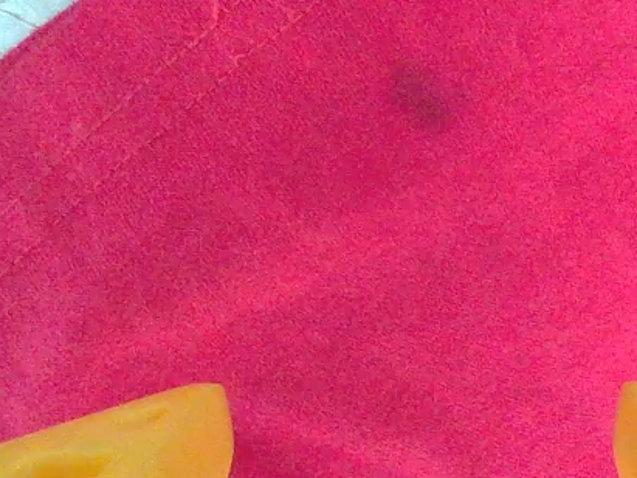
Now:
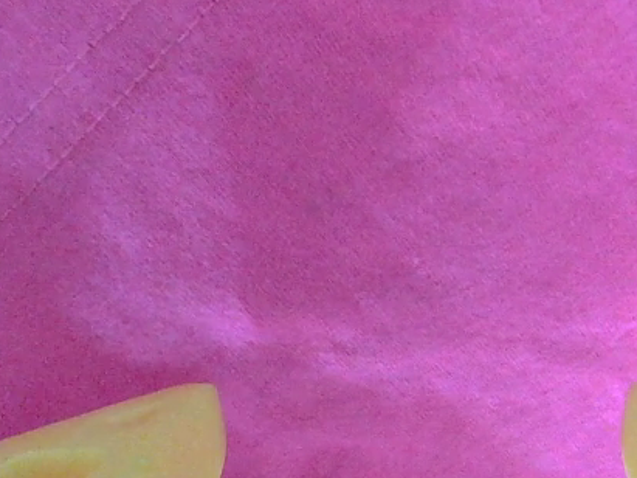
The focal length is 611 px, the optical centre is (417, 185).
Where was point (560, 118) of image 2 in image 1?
hidden
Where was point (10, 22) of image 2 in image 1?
out of view
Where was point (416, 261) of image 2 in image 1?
out of view
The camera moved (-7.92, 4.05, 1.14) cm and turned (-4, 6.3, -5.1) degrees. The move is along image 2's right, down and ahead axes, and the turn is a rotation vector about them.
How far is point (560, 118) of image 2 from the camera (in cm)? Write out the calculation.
Same point in image 1: hidden, so can't triangulate
Estimated depth ≈ 10.2 cm
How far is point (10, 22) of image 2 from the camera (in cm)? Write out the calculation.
Same point in image 1: out of view, so can't triangulate
Estimated depth ≈ 7.7 cm
